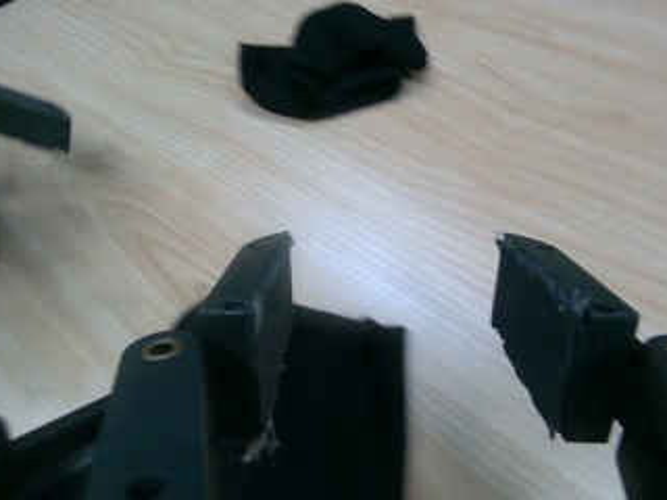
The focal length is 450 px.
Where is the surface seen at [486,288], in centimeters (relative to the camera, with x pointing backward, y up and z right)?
(-20.3, -1.7, 6.9)

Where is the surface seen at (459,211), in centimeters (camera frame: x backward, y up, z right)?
(-22.8, 2.0, 6.4)

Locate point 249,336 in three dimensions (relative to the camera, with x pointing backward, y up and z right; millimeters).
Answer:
(-73, -14, -13)

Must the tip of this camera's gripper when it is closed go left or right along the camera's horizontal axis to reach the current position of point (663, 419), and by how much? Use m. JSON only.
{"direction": "right", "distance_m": 0.031}

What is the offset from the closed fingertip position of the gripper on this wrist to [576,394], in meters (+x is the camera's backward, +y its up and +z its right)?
(0.039, -0.018, 0.027)

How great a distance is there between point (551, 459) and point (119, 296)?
197 mm

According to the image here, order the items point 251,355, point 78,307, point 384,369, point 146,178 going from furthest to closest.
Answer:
point 146,178 → point 78,307 → point 384,369 → point 251,355

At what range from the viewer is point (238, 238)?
232 millimetres

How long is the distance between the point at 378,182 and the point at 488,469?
0.482 feet

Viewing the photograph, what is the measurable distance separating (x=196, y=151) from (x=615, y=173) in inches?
9.24

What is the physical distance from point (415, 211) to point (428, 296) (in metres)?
0.050

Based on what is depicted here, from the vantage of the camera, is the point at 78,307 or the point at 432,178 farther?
the point at 432,178

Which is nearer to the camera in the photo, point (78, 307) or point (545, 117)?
point (78, 307)

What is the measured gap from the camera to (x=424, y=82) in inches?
11.42

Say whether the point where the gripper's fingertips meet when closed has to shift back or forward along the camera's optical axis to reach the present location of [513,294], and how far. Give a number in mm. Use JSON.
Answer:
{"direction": "back", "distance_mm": 20}

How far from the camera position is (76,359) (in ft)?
0.665

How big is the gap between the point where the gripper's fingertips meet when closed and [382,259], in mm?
105

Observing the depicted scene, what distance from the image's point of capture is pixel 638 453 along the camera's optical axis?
6.4 cm

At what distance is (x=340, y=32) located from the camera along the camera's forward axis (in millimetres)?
289

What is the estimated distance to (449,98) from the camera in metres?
0.279

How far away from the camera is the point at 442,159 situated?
0.250 metres

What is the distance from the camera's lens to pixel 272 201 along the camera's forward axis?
0.245 meters

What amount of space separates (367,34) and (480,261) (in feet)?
0.534

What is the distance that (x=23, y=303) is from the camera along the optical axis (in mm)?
222

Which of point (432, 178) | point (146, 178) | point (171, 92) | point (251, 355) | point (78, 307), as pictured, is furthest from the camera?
point (171, 92)

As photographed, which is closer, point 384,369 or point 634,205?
point 384,369

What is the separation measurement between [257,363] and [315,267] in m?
0.143
